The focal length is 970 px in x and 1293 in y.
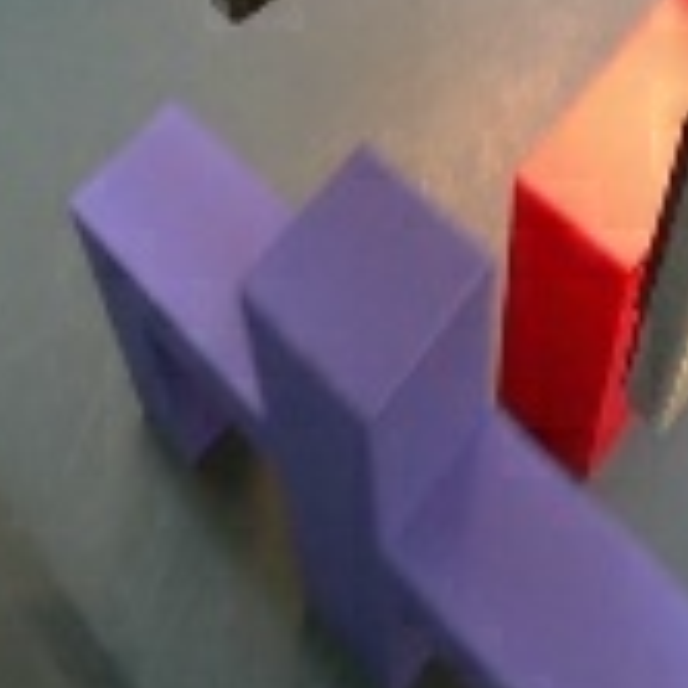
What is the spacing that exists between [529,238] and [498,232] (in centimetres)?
7.3

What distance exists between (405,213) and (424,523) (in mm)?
43

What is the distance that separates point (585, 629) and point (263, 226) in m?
0.09

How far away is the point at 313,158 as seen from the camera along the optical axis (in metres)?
0.30

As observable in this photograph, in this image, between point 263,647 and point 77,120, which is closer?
point 263,647

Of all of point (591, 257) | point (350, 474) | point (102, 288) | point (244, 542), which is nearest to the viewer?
point (350, 474)

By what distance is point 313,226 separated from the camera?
162 millimetres

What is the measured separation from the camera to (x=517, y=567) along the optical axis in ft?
0.55

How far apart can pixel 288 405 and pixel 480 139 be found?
15.4 centimetres

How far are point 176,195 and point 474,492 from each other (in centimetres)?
8.2

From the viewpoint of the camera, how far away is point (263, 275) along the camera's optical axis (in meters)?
0.16

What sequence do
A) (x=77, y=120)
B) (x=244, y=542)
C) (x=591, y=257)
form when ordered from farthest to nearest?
1. (x=77, y=120)
2. (x=244, y=542)
3. (x=591, y=257)

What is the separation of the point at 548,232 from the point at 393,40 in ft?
0.44

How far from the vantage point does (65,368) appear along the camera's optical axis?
0.28 metres

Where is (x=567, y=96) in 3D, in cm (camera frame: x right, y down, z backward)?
(7.2, -6.0, -30.8)

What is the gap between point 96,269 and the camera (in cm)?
22.4

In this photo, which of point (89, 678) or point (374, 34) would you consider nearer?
point (89, 678)

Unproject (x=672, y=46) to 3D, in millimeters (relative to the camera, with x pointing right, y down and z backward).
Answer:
(76, -52, -220)

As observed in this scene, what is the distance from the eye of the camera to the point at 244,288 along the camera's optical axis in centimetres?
15.8

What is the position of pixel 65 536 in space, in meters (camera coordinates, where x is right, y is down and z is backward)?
(-0.072, 0.037, -0.254)

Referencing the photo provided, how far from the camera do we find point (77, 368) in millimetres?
276

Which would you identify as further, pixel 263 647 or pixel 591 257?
pixel 263 647

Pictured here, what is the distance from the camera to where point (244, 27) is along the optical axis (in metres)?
0.33
